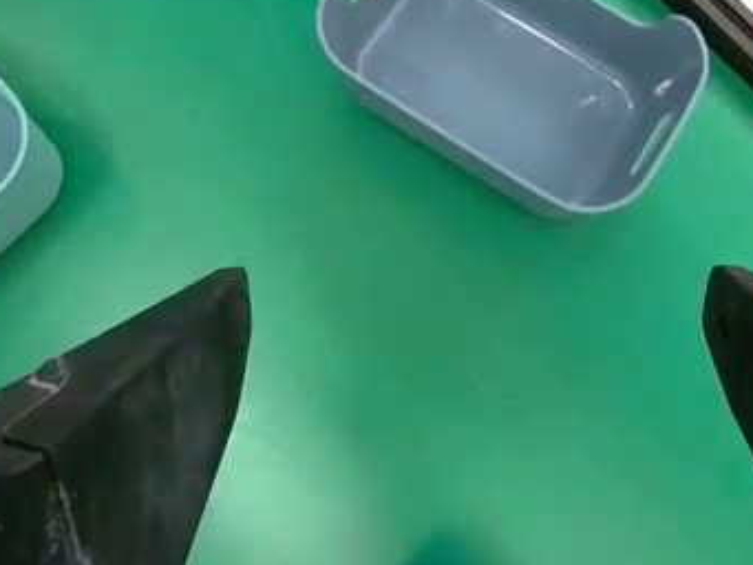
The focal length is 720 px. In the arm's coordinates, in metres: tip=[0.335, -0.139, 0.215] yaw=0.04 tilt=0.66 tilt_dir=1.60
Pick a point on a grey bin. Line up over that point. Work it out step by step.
Grey bin: at (546, 89)
Going straight down, the gripper lands at: (450, 371)
Offset right in the picture: about 0.049 m
Offset up in the picture: about 0.136 m
Picture right, in the arm's axes = (cos(yaw), sin(yaw)) = (cos(0.04), sin(0.04)) = (0.999, 0.040)
Picture up, in the arm's axes = (-sin(yaw), cos(yaw)) = (-0.040, 0.999)
Move = offset right * picture right + offset up * picture up = 0.049 * (0.999, 0.040) + 0.136 * (-0.040, 0.999) = (0.044, 0.138) m
New position = tip + move = (0.335, -0.139) + (0.044, 0.138) = (0.379, -0.001) m
Length of the move = sqrt(0.044^2 + 0.138^2) = 0.145 m
Lined up before the move (within 0.02 m)? 0.145 >= 0.02, so no
